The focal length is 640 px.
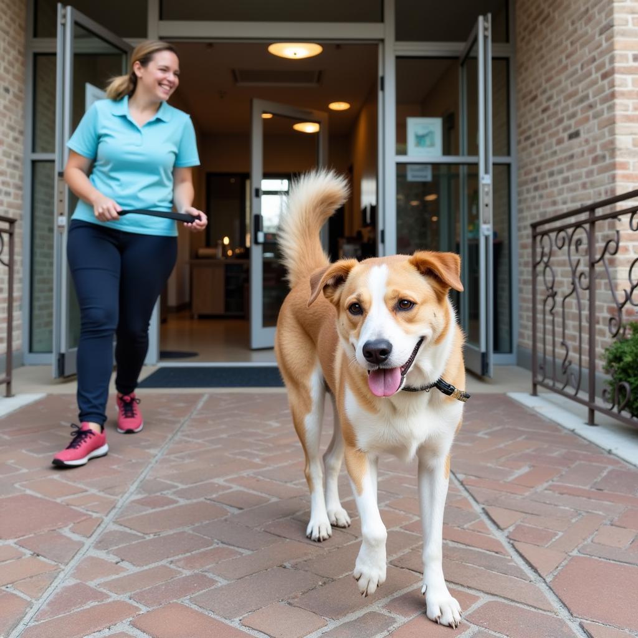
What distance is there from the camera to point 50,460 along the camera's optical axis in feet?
9.88

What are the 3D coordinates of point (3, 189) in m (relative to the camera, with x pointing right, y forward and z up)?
(-2.74, 5.54, 1.13)

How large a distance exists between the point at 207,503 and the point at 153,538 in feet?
1.21

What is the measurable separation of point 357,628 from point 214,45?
7780mm

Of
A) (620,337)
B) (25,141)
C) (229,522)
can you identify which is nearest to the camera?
(229,522)

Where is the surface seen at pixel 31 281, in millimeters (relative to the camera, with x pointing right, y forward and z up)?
(-2668, 5934, 344)

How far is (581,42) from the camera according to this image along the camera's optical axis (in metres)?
4.75

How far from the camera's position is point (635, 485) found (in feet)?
8.70

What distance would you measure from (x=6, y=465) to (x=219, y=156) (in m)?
12.0

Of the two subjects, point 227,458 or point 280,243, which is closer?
point 280,243

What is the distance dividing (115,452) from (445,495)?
6.50ft

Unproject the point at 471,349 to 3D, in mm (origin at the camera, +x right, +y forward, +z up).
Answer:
(1324, 5535, -262)

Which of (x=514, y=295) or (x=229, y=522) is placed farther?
(x=514, y=295)

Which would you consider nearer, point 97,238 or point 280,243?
point 280,243

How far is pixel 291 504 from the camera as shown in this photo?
2477 millimetres

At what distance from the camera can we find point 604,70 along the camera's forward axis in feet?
14.4

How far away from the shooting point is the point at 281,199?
2.60 meters

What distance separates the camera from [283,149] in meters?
7.46

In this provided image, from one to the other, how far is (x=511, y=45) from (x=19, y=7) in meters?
4.60

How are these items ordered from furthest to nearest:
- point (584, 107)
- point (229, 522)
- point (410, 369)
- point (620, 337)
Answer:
point (584, 107)
point (620, 337)
point (229, 522)
point (410, 369)

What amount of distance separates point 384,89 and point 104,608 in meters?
5.48

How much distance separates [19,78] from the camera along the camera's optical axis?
582cm

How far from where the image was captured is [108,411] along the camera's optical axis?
4.09m
